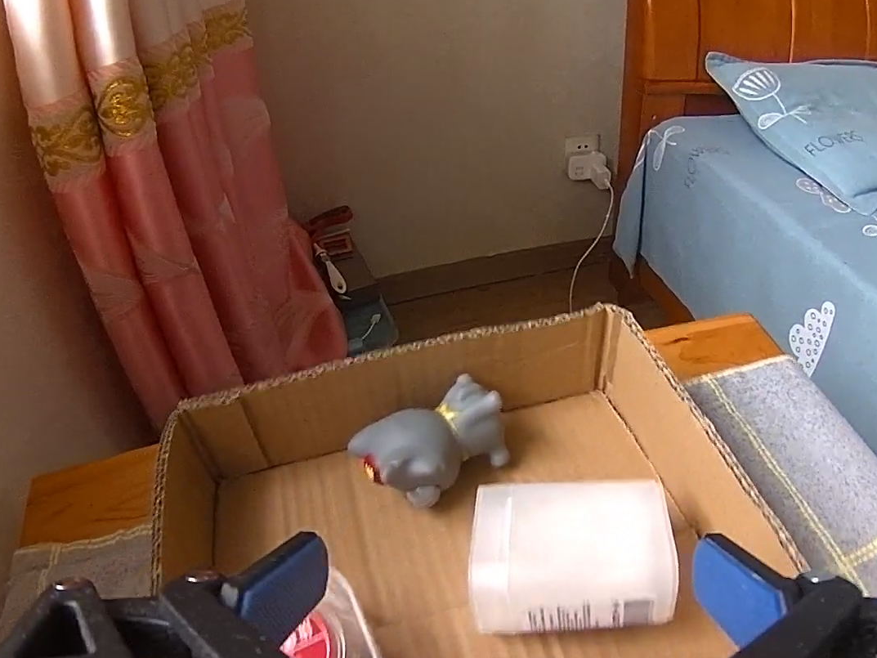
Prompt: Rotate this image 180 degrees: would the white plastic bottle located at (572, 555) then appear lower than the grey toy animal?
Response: no

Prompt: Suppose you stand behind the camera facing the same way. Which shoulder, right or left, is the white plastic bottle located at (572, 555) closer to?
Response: right

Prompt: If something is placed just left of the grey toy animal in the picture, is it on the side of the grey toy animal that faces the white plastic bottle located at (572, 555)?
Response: no

